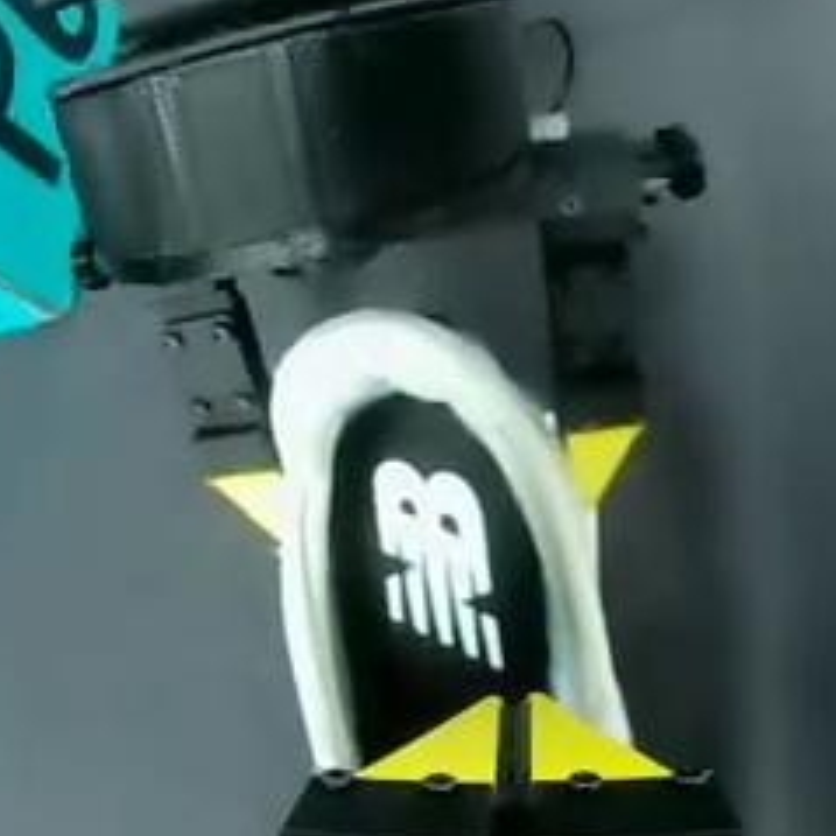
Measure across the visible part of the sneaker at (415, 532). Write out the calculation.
Physical size ~ 7.0 cm
Edge pixels: (285, 548), (584, 513)
Size in pixels = sqrt((584 - 285)**2 + (548 - 513)**2) = 301 px
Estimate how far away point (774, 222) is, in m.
0.26
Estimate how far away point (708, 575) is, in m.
0.24
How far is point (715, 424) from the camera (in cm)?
24.5
